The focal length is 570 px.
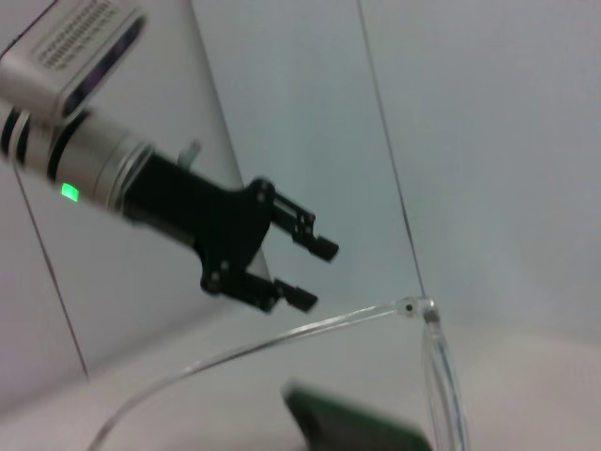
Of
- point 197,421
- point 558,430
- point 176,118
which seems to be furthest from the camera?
point 176,118

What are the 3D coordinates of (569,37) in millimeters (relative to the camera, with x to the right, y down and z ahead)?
(246, -178, 537)

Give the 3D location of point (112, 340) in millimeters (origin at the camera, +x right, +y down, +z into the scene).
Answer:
(-349, 203, 1025)

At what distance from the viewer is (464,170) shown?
2.302 ft

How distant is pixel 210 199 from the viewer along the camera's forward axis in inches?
15.81

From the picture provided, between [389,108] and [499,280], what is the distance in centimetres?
26.1

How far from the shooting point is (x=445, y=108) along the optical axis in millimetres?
677

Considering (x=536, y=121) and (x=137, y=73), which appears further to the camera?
(x=137, y=73)

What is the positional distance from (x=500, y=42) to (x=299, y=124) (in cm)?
38.0

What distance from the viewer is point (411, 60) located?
0.687 m

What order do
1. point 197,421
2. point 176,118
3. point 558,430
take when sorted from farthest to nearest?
point 176,118
point 197,421
point 558,430

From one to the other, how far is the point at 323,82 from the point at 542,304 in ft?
1.378

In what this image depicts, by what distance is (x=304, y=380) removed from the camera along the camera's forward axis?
0.766m

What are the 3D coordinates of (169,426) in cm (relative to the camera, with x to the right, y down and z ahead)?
(-18.1, 26.3, 75.6)

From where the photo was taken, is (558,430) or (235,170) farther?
(235,170)

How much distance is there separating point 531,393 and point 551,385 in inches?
0.95

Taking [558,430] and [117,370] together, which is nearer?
[558,430]

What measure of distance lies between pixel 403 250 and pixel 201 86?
0.515m

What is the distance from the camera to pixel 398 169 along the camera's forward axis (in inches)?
30.88

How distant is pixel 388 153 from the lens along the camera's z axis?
0.788 meters

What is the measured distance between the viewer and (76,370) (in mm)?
1007

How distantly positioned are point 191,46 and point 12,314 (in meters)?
0.561

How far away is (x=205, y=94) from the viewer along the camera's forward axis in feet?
3.570
